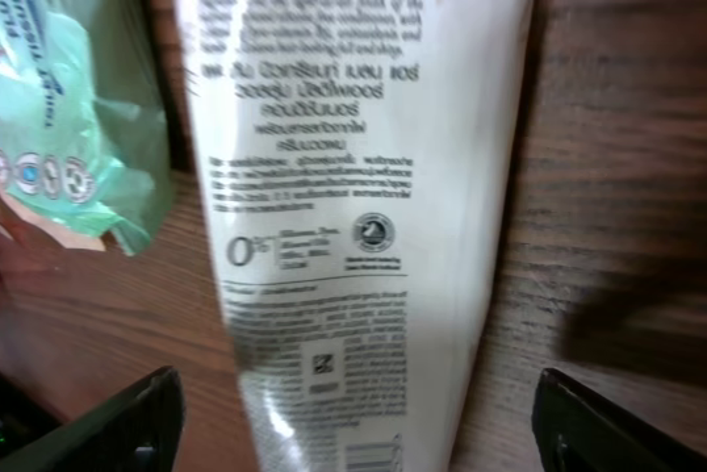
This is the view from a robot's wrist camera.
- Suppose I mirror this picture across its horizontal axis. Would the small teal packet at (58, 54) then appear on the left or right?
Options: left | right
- left
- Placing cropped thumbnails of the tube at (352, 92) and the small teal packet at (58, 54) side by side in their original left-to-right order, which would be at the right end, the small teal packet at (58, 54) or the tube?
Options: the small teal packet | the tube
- the tube
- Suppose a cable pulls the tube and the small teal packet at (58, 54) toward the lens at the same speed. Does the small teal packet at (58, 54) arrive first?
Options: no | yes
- no
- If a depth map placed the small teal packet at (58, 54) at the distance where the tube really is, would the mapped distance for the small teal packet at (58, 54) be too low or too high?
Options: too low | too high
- too low
